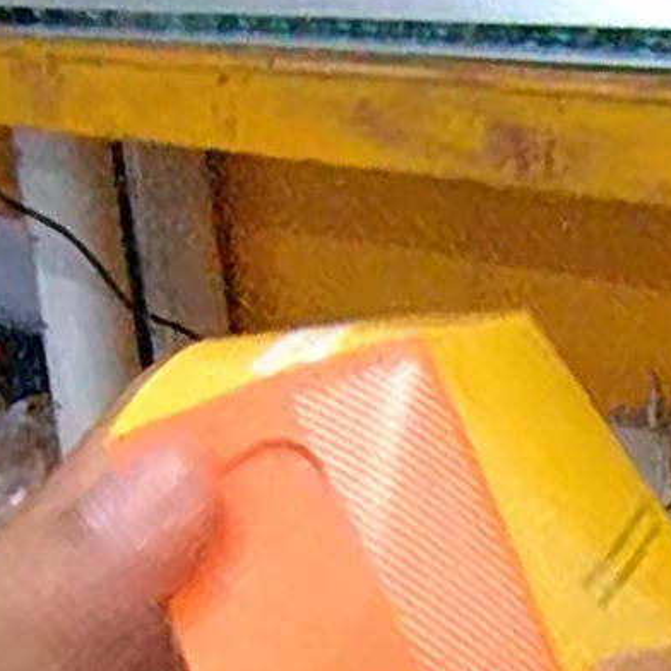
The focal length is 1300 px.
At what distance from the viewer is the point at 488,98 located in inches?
16.23

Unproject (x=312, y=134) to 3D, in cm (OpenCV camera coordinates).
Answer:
(-0.8, -7.1, 45.8)

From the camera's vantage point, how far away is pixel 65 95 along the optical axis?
0.540 m

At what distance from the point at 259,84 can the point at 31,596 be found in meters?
0.333

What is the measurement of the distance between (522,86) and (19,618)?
287 millimetres

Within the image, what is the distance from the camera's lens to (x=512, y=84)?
40.6 centimetres

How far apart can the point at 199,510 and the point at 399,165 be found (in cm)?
28.8

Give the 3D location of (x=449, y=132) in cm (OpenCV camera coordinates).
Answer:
(3.7, -6.7, 42.5)

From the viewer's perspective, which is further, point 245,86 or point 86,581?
point 245,86

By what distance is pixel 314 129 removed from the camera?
0.457 m

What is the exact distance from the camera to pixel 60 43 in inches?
20.63

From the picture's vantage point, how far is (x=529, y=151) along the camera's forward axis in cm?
40.8

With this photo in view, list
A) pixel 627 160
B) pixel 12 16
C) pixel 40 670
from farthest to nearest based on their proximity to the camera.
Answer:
pixel 12 16 > pixel 627 160 > pixel 40 670

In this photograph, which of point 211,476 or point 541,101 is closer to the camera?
point 211,476

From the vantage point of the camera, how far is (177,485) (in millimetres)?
168

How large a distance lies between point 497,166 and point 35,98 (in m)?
0.225

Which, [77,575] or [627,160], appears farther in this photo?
[627,160]

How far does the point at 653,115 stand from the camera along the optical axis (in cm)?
38.2

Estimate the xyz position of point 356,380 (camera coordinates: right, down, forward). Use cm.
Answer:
(0.3, 0.6, 17.8)

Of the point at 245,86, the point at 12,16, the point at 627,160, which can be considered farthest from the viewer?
the point at 12,16

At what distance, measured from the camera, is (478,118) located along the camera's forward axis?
41.7 centimetres

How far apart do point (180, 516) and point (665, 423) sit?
696mm

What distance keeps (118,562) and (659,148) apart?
0.266 m
